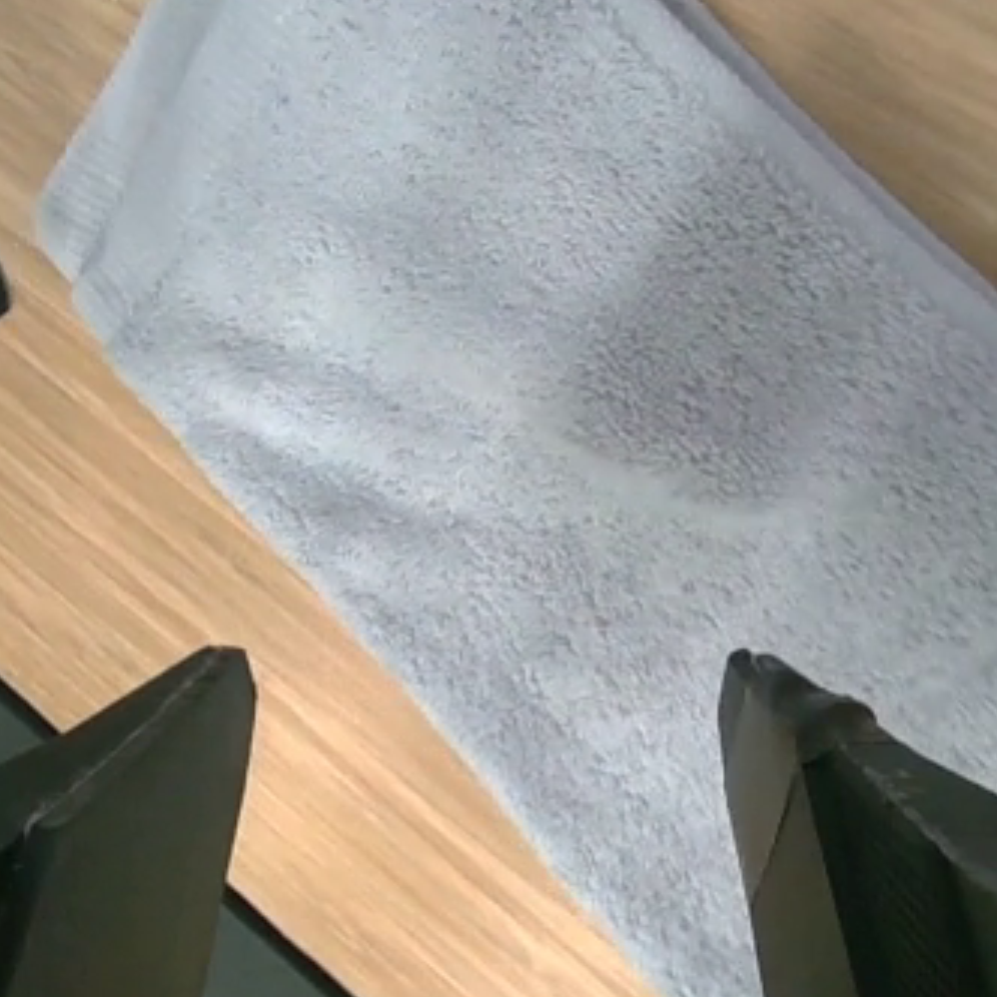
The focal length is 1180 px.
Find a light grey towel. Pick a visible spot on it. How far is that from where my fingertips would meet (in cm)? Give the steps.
Where the fingertips would meet: pixel (481, 672), depth ≈ 14.9 cm
Light grey towel: pixel (475, 262), depth ≈ 21.2 cm
Ahead = object depth - fingertip depth = 21.2 - 14.9 = 6.3 cm
Right of the fingertips ≈ -0.2 cm
Down from the fingertips ≈ -6.6 cm
Total distance = sqrt(ahead^2 + right^2 + down^2) = sqrt(6.3^2 + (-0.2)^2 + (-6.6)^2) = 9.1 cm
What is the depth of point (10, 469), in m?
0.30
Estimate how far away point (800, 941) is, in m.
0.11
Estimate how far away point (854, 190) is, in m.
0.17
